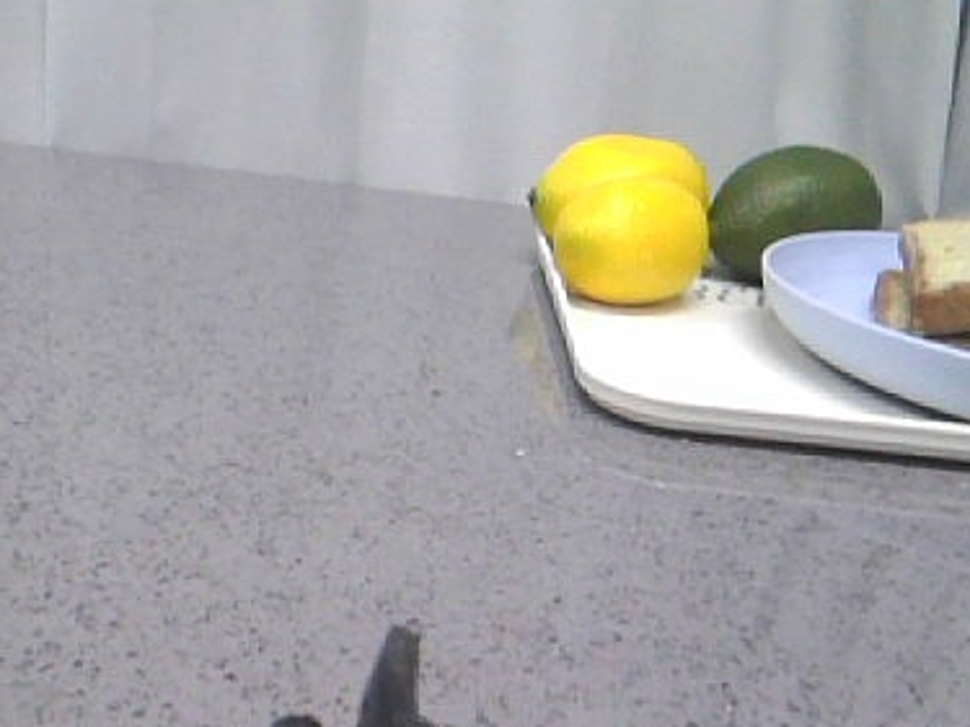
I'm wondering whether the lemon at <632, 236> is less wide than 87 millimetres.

yes

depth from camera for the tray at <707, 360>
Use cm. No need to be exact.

51

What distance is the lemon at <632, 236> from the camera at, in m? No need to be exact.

0.54

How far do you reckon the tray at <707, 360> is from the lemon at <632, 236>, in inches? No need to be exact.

3

